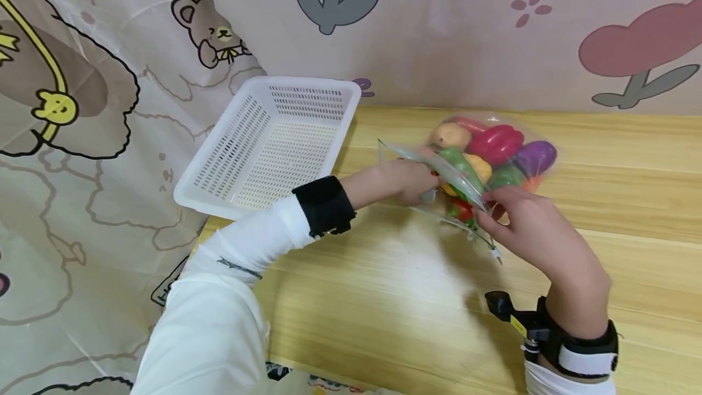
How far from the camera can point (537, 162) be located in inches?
15.43

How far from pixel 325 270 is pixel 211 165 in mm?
314

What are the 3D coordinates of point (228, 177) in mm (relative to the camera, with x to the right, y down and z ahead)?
(-251, -49, 530)

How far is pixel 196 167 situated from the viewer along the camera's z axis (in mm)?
468

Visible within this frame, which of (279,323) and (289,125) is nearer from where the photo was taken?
(279,323)

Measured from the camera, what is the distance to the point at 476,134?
0.458 m

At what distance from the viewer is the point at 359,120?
588mm

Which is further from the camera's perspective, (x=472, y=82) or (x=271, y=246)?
(x=472, y=82)

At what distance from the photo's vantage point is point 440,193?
465 mm

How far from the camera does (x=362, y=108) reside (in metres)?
0.601

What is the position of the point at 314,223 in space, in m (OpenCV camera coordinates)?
(-0.036, 0.032, 0.277)

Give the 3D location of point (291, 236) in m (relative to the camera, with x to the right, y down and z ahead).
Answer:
(-0.060, 0.046, 0.270)

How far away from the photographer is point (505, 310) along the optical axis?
0.982 feet

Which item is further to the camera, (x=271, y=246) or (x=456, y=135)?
(x=456, y=135)

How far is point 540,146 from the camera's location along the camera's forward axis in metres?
0.413

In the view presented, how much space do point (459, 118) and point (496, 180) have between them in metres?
0.184

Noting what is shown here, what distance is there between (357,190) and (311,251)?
0.742ft

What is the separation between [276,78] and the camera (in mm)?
543

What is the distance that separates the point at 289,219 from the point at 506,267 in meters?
0.356

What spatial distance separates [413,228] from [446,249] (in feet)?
0.220

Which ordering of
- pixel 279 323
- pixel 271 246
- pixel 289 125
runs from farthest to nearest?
pixel 289 125
pixel 279 323
pixel 271 246

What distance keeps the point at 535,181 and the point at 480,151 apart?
99 millimetres

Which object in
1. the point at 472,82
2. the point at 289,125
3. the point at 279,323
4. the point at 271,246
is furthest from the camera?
the point at 289,125
